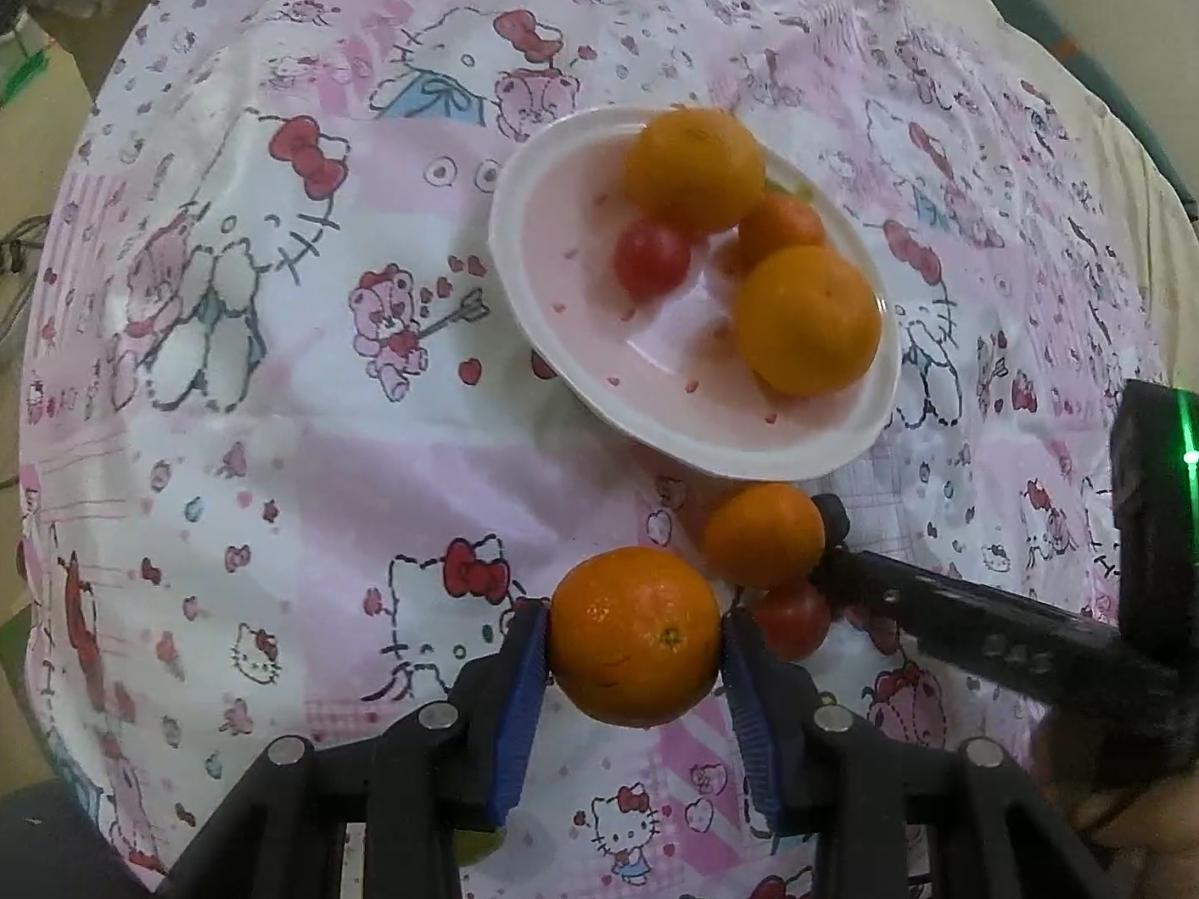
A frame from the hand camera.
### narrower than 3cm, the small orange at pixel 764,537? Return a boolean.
false

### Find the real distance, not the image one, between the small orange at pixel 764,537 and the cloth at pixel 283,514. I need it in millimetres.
160mm

